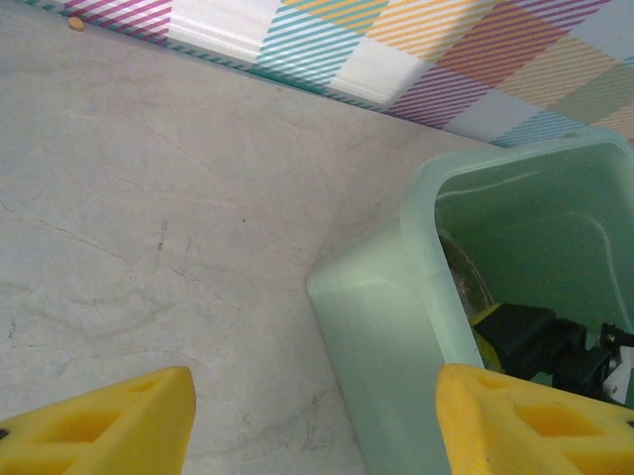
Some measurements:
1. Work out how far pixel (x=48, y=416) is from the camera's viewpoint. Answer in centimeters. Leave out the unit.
6.7
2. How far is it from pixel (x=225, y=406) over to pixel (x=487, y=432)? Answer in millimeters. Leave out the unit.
280
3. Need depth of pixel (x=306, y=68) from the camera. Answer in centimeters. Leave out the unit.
42.1
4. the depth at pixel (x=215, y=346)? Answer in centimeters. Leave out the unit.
31.9
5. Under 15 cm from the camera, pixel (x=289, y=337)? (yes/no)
No
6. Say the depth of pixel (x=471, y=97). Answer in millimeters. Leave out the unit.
462
